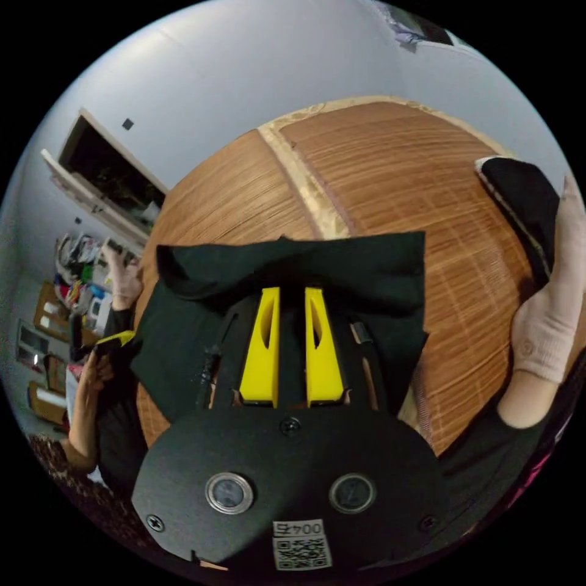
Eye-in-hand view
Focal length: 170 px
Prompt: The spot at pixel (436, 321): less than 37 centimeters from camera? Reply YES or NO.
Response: YES

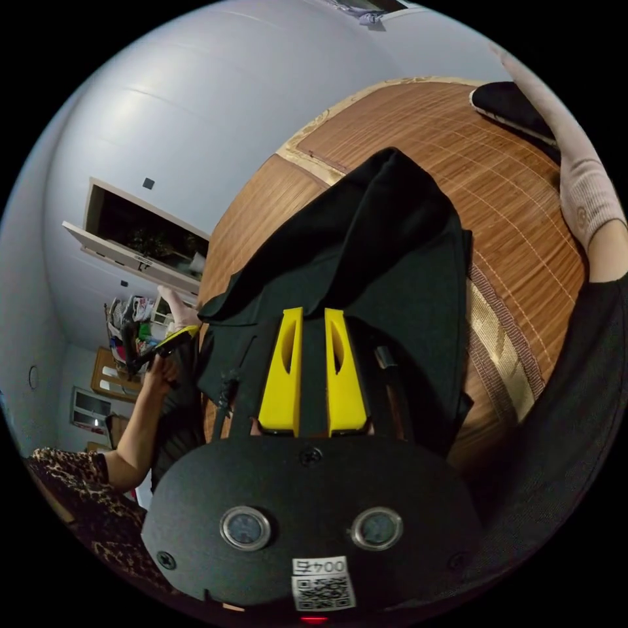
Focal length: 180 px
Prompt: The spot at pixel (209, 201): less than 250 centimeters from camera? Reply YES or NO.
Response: YES

